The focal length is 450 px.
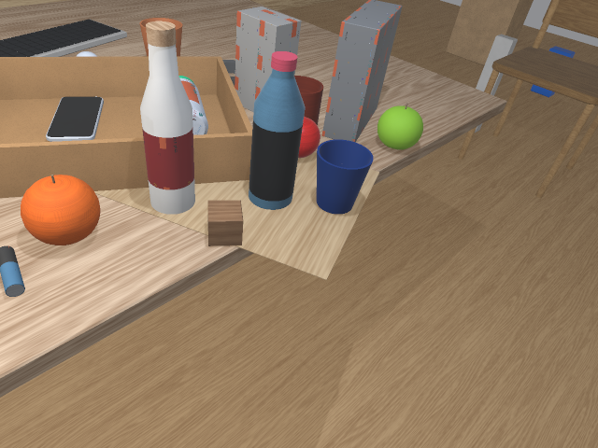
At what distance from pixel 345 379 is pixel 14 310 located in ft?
3.02

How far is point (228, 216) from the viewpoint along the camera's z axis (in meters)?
0.54

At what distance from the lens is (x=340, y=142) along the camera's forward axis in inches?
24.78

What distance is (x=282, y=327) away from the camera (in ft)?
4.29

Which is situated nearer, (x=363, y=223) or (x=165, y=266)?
(x=165, y=266)

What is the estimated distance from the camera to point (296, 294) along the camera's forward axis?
140.9 cm

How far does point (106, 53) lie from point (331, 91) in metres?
0.56

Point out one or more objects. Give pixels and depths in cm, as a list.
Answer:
- phone (76, 119): 72.0 cm

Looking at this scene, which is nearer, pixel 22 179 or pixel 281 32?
pixel 22 179

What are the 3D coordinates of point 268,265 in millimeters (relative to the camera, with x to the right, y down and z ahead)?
(-101, 138, 1491)

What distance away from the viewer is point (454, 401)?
1196 millimetres

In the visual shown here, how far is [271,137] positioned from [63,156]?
0.27m

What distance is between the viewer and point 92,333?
45.1 cm

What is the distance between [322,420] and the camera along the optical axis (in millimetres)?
1108

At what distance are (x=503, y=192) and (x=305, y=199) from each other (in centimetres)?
162.0

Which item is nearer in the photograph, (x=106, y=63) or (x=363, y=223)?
(x=106, y=63)

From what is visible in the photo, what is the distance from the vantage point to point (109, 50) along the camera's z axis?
998mm

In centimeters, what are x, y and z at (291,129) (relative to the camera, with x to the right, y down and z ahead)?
(-0.9, -11.6, 55.1)
